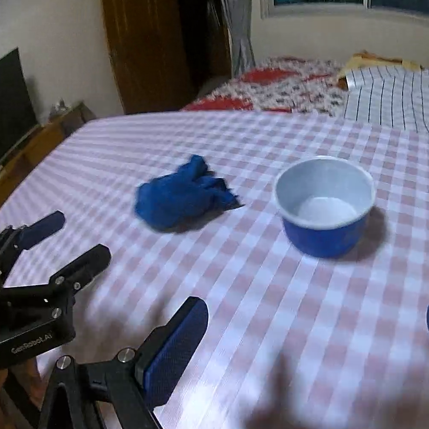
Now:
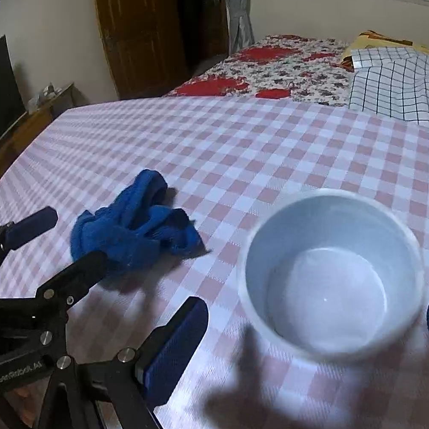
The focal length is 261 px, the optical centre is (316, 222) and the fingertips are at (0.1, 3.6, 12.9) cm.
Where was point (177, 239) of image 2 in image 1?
[221, 196]
